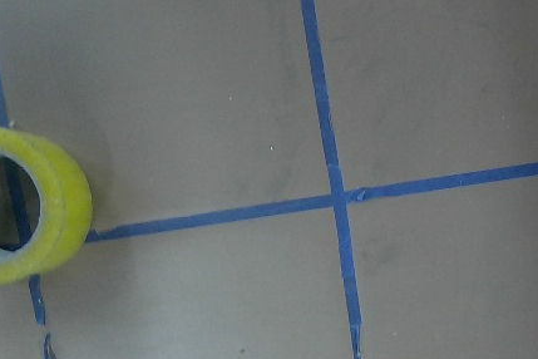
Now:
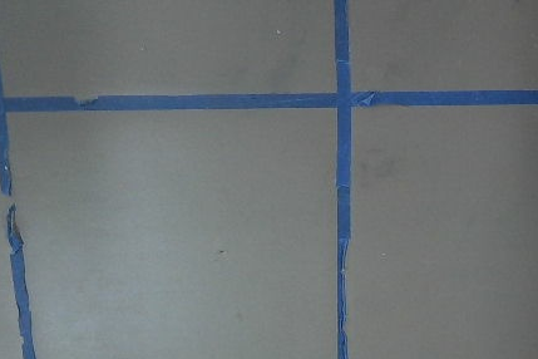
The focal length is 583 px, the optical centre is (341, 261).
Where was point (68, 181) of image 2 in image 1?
[96, 305]
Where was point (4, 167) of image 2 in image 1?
[37, 300]
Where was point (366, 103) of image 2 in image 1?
[360, 199]
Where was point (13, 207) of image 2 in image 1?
[48, 335]
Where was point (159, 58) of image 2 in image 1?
[168, 184]
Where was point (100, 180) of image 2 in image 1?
[125, 300]
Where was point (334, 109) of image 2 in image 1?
[330, 208]
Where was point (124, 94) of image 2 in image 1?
[140, 221]
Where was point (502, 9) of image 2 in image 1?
[471, 99]
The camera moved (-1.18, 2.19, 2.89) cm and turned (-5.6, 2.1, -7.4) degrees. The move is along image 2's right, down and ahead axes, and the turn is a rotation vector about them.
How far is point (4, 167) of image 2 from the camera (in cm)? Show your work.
Match in image 1: (37, 300)
Lens distortion: small
With the camera's turn undone = (37, 300) rotated by (5.6, -2.1, 7.4) degrees = (10, 202)
Shift in y = 202 - 167 = 35 px
Pixels from centre = 202 - 261 = -59 px
Depth = (focal length · move down - pixels from centre · move ahead) / shift = (583 · 2.19 - (-59) · 2.89) / 35 = (1276.77 - (-170.51)) / 35 = 1447.28 / 35 = 41.4 cm
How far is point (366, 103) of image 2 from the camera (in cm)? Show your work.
Match in image 1: (360, 199)
Lens distortion: small
With the camera's turn undone = (360, 199) rotated by (5.6, -2.1, 7.4) degrees = (350, 142)
Shift in y = 142 - 103 = 39 px
Pixels from centre = 142 - 261 = -119 px
Depth = (focal length · move down - pixels from centre · move ahead) / shift = (583 · 2.19 - (-119) · 2.89) / 39 = (1276.77 - (-343.91)) / 39 = 1620.68 / 39 = 41.6 cm
